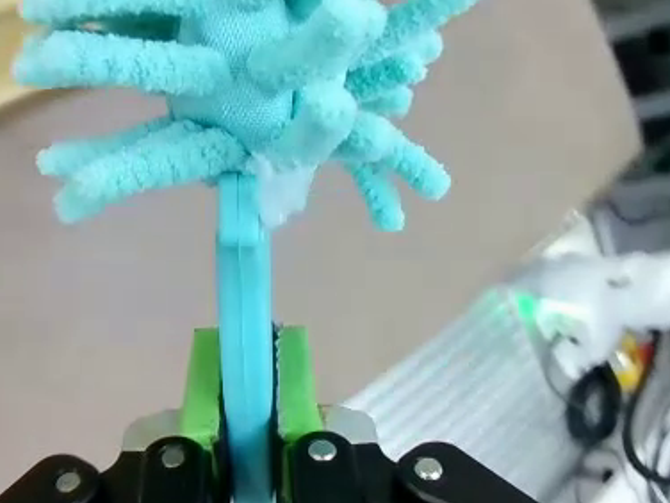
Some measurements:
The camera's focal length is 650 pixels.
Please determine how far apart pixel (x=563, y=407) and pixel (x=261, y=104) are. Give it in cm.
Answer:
As the crow flies, pixel (x=563, y=407) to pixel (x=261, y=104) is 112.1 centimeters.
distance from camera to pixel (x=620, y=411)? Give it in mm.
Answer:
Measured from the camera, pixel (x=620, y=411) is 1146 millimeters away.
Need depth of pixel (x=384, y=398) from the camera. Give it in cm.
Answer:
Pixel (x=384, y=398) has a depth from the camera of 89.5 centimeters.
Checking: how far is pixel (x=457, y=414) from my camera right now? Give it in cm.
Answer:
In this image, the depth of pixel (x=457, y=414) is roughly 96.4 centimeters.
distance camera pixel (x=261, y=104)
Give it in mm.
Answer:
Measured from the camera, pixel (x=261, y=104) is 109 millimeters away.
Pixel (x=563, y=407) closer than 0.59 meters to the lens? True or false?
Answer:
False.
